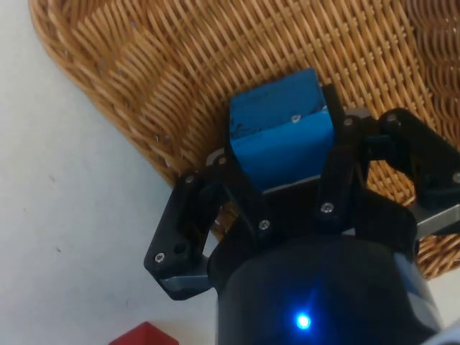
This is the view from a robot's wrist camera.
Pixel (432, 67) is two centimetres above the table.
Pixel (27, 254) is zero centimetres above the table.
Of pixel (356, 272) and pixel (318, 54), pixel (356, 272) is higher.
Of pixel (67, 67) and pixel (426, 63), pixel (67, 67) is higher.
